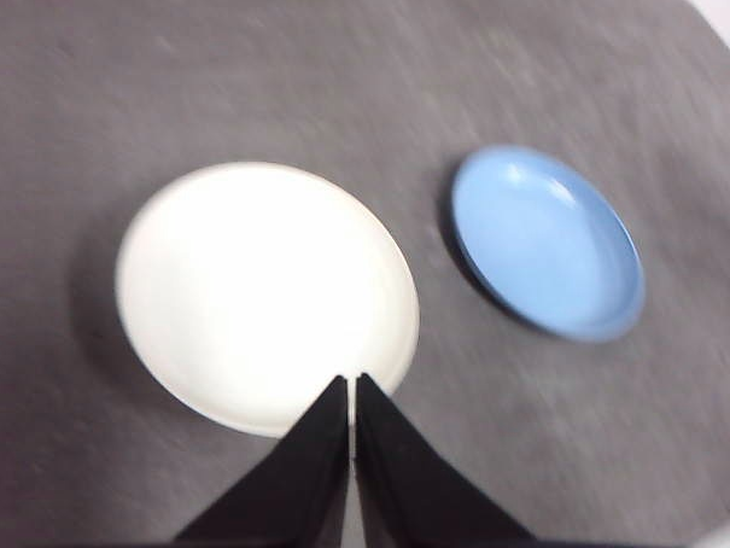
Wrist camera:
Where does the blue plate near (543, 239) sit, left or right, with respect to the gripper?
right
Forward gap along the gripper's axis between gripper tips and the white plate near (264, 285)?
25.5 centimeters
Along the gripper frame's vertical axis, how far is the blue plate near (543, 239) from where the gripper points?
down 9.4 centimeters
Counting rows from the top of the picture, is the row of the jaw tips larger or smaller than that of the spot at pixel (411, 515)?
smaller
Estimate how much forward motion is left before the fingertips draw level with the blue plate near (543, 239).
38.8 centimeters
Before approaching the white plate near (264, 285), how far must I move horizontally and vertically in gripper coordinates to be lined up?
left 6.4 centimeters, then down 8.4 centimeters
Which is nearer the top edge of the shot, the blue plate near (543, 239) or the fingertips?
the blue plate near (543, 239)
